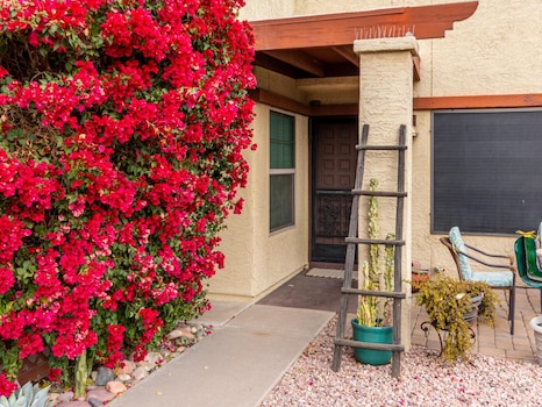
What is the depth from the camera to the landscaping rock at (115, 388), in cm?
376.4
